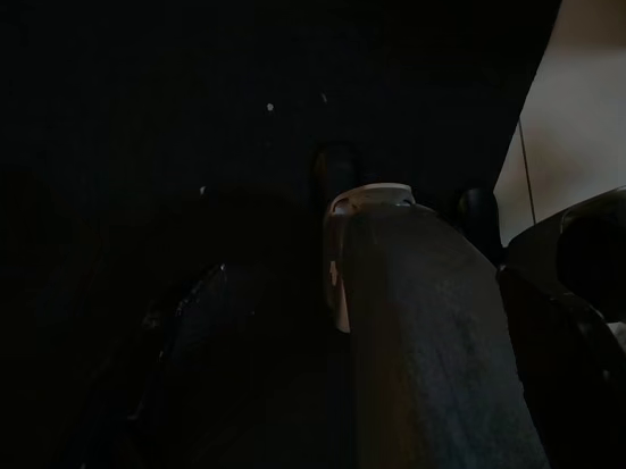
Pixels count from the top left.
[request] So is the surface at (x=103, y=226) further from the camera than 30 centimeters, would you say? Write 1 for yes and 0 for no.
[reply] 1
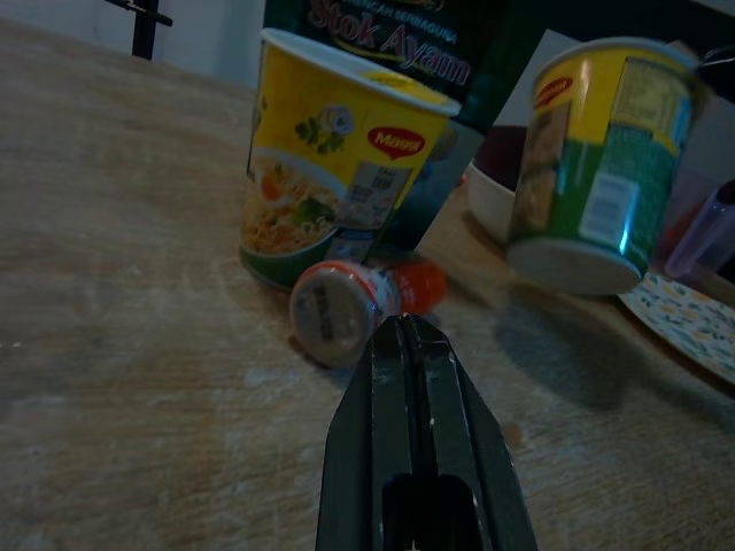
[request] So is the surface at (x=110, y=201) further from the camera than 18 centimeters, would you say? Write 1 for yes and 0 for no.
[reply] 1
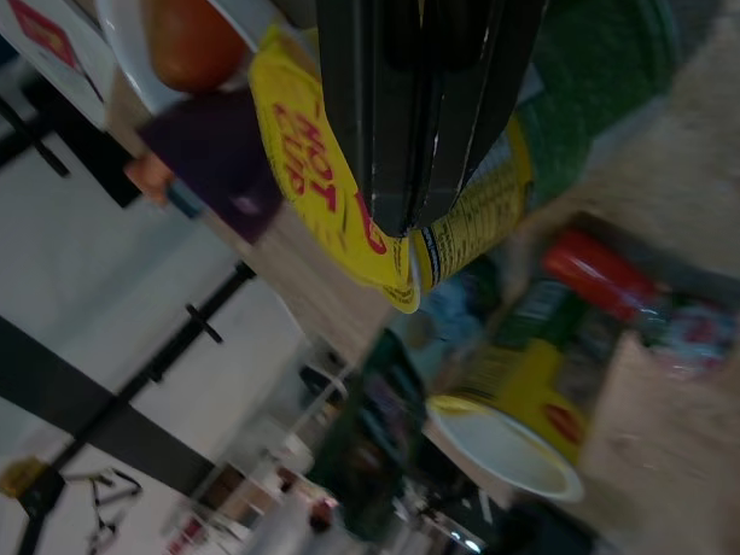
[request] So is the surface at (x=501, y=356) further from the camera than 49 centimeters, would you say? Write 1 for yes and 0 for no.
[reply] 0
